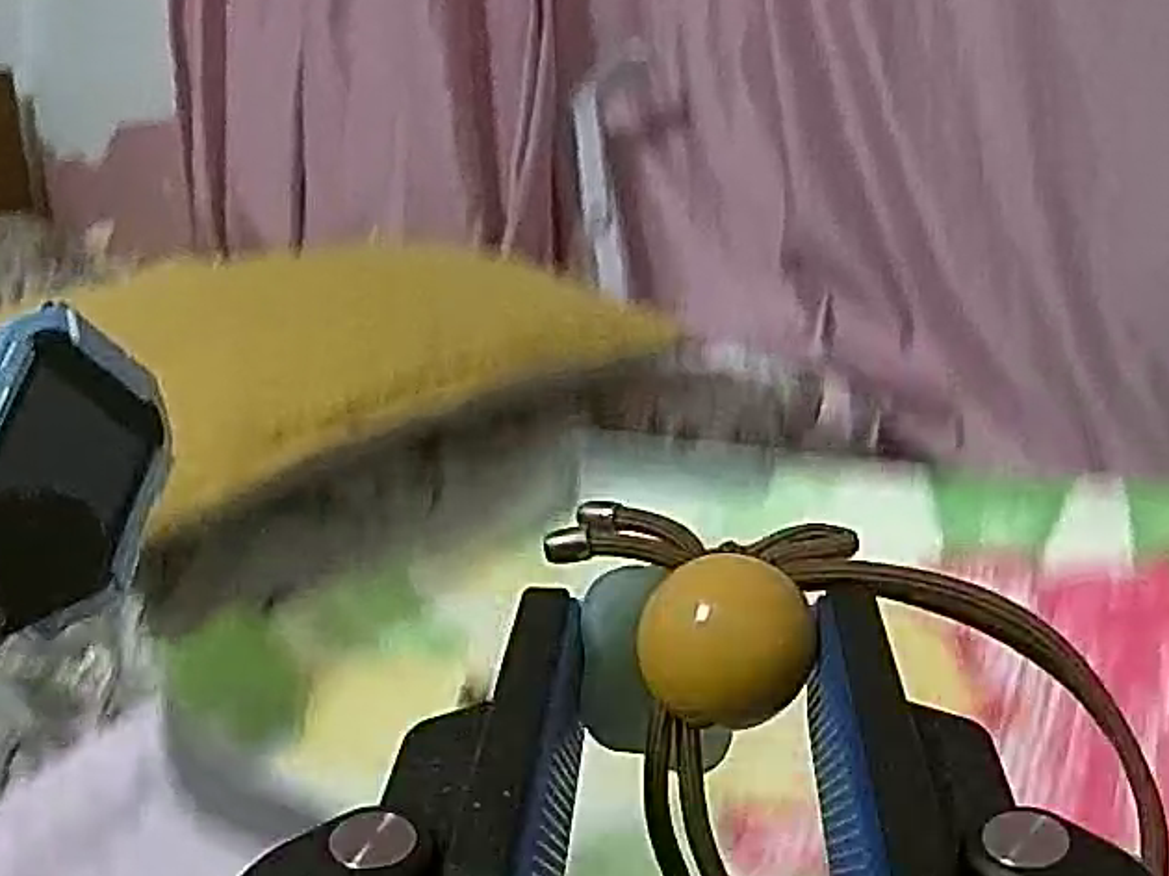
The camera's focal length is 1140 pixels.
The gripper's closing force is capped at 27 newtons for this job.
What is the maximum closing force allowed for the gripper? 27 newtons
How wide do my fingers need to spread to hold the mustard-yellow round bead seen at x=722, y=633, in centimeters? Just the number. 1.8
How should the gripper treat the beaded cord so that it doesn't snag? Hold it gently and keep the loose cord clear.
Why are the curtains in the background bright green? They aren't green; the curtains are a dusty pink.
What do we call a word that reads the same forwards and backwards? A word that reads the same in both directions is called a palindrome.
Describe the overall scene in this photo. A black gripper with blue inner pads is positioned around round beads on a brown cord. Behind it are a colourful patterned surface, a mustard-yellow cushion-like item and pink curtains. A dark-faced device with a blue-grey edge is partly visible at the left, and much of the background is blurred.
